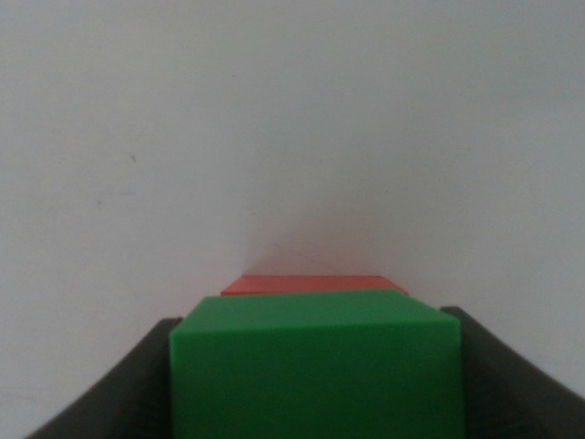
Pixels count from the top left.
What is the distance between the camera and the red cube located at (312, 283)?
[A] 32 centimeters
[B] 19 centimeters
[B] 19 centimeters
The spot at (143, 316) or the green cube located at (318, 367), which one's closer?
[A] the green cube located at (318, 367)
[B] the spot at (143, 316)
[A] the green cube located at (318, 367)
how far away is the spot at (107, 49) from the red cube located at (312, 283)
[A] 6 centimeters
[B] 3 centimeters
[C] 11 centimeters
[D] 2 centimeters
[C] 11 centimeters
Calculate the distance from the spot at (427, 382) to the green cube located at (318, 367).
2 centimeters
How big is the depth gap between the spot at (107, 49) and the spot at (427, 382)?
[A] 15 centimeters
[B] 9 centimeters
[B] 9 centimeters
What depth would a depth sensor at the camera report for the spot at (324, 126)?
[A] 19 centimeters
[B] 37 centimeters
[A] 19 centimeters
